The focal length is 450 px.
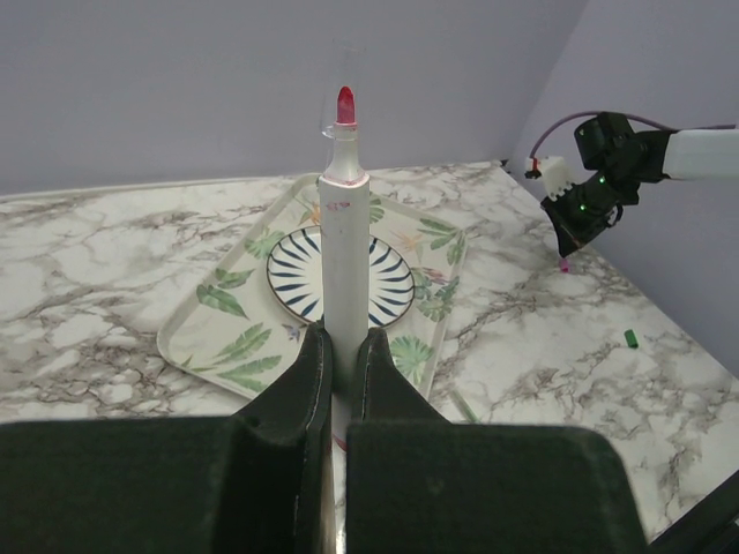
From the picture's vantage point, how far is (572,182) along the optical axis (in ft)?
2.393

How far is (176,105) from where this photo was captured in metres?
0.638

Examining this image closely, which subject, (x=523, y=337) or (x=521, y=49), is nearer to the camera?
(x=523, y=337)

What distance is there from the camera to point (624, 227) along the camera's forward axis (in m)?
0.857

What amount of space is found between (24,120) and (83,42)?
5.12 inches

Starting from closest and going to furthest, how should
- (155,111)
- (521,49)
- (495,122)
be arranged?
(155,111)
(521,49)
(495,122)

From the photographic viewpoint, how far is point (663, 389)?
0.637 m

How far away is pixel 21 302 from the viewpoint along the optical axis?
1.635 feet

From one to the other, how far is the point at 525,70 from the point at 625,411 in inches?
26.03

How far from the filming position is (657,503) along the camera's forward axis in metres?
0.506

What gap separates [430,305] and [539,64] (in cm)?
58.7

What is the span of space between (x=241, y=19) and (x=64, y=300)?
42.1 centimetres

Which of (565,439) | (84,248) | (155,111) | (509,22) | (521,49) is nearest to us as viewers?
(565,439)

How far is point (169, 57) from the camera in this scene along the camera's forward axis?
1.939 feet

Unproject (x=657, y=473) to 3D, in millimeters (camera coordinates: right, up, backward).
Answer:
(341, -229, -535)

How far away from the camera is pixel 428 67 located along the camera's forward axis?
0.784 meters

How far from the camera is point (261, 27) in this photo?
0.615 meters

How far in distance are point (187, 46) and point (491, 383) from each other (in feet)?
1.941

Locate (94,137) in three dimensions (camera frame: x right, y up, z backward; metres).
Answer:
(-0.386, 0.201, -0.620)

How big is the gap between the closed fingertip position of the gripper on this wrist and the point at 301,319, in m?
0.412

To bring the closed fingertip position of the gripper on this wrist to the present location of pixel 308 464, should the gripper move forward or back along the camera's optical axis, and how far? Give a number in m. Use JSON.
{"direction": "back", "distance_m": 0.090}

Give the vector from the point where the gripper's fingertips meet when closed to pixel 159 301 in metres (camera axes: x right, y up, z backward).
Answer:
(-0.250, -0.004, -0.394)

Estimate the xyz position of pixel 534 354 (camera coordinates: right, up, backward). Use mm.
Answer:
(225, -101, -628)

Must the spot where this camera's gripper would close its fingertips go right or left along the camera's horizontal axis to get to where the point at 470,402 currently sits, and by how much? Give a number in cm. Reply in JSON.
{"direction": "right", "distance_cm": 12.4}

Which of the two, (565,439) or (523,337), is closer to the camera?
(565,439)

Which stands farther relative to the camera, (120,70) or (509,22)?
(509,22)

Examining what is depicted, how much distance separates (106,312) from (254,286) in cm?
17.1
